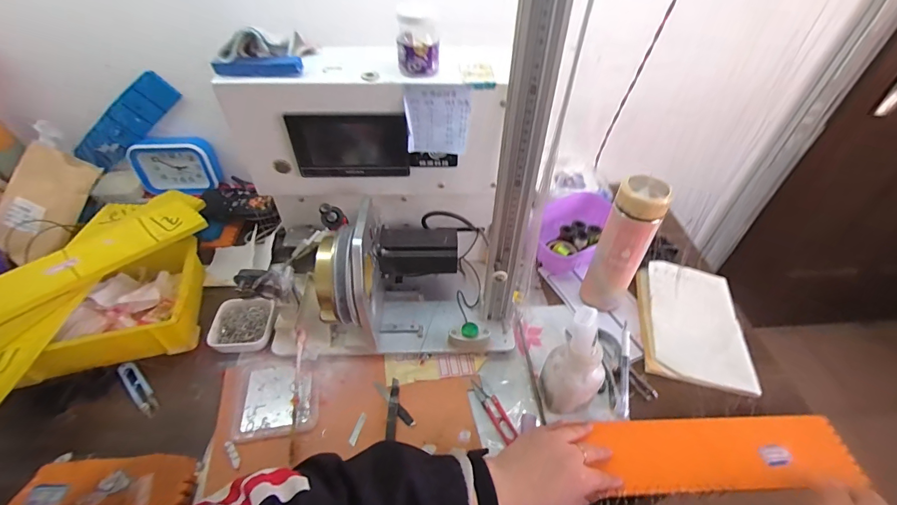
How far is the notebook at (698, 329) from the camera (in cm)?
61.4
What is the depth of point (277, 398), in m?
0.516
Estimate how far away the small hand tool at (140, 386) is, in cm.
53.4
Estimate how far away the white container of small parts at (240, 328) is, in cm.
58.8
